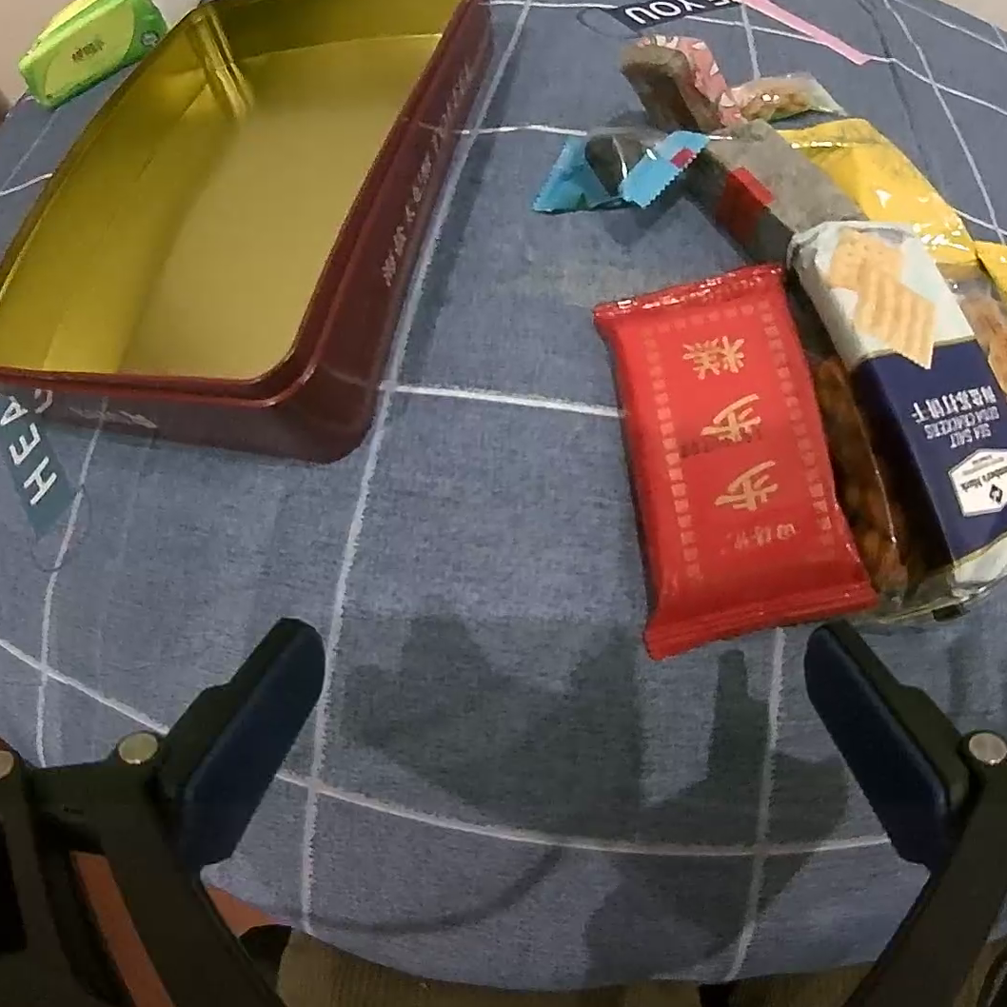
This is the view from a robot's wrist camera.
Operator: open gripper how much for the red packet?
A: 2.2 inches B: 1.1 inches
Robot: A
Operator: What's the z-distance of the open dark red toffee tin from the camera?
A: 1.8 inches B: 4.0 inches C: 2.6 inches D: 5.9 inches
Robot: D
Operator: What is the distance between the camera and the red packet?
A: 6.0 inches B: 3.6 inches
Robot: A
